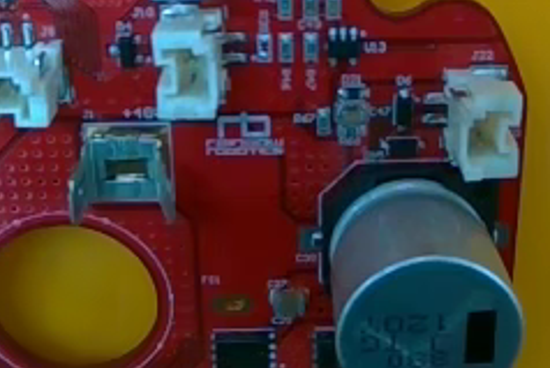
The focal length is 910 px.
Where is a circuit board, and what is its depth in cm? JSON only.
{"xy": [188, 24], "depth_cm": 8.6}
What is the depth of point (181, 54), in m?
0.086
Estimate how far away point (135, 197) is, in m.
0.091
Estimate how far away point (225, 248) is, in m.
0.094
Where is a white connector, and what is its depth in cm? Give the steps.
Location: (484, 100)
Edges: (484, 72), (484, 179)
Size in pixels = 179 - 72 = 107 px
Actual size ≈ 1.0 cm
Distance from the camera = focal length * actual size / size in pixels = 910 * 1.0 / 107 = 8.5 cm
